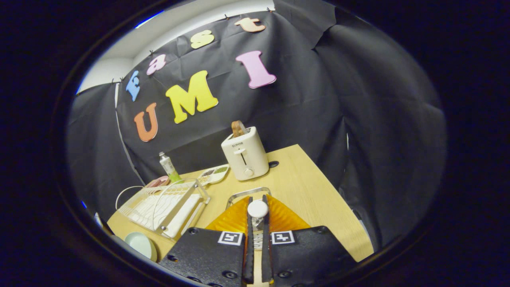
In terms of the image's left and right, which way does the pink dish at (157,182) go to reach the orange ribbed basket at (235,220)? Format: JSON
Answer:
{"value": "right"}
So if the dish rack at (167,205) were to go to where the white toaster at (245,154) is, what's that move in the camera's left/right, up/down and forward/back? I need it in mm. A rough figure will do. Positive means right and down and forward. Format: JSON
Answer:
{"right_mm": 287, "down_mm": -215, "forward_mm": 62}
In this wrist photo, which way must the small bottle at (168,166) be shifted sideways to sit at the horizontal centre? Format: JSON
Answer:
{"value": "right"}
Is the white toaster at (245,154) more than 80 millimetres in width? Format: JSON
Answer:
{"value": true}
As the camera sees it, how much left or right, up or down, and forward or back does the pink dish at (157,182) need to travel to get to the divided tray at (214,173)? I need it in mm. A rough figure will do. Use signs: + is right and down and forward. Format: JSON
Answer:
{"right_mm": 428, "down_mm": -115, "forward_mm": -33}
